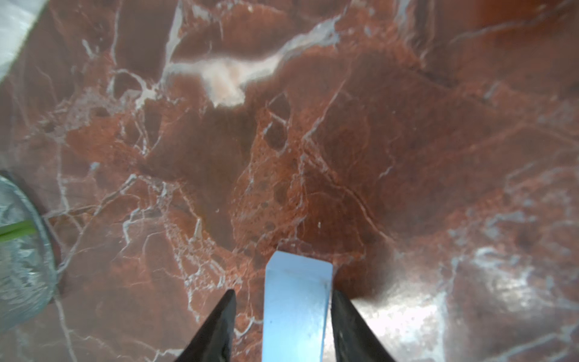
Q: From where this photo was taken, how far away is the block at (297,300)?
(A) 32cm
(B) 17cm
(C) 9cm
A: C
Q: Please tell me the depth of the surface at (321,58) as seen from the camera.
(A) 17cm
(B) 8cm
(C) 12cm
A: B
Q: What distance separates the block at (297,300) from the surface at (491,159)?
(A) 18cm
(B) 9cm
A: B
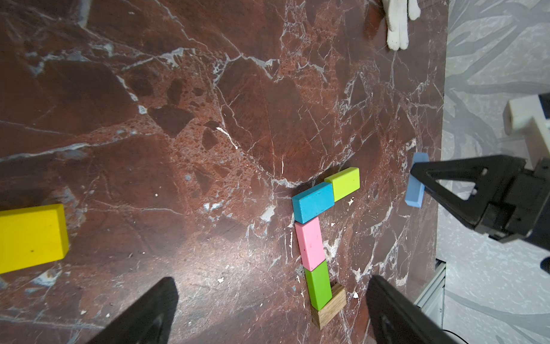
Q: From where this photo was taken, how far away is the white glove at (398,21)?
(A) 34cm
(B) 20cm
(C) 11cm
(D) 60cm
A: A
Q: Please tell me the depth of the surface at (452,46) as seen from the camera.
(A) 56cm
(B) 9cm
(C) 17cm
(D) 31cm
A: A
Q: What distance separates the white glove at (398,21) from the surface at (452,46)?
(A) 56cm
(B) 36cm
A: B
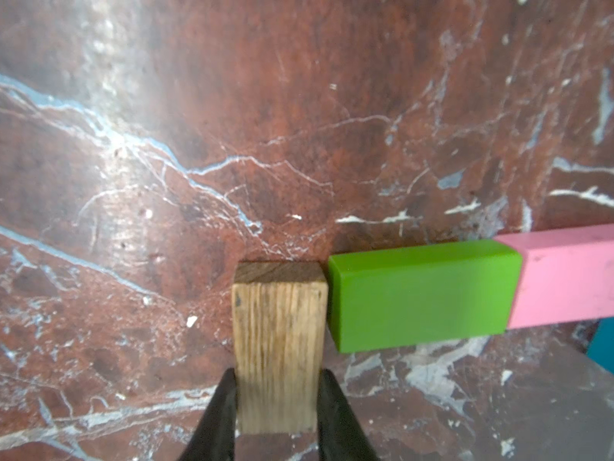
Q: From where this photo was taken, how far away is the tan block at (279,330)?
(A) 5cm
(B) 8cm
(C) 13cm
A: B
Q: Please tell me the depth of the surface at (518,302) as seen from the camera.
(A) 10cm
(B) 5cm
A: A
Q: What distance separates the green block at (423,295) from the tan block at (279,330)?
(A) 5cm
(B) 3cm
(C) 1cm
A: A
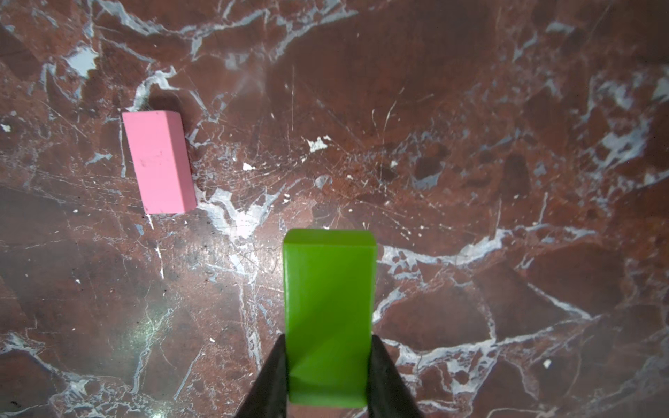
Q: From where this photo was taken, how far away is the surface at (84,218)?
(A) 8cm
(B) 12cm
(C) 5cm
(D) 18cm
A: D
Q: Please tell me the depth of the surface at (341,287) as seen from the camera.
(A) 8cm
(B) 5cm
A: A
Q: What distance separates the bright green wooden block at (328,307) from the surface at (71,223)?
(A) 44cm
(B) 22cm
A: B
